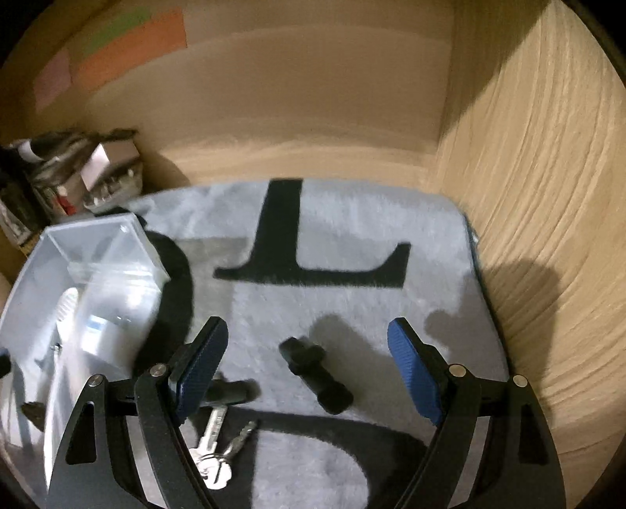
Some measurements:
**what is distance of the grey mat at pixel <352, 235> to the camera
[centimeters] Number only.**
22.4

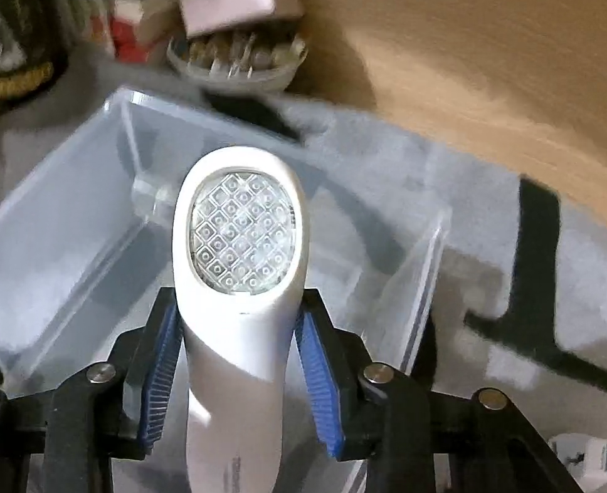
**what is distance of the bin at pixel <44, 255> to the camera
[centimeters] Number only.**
14.8

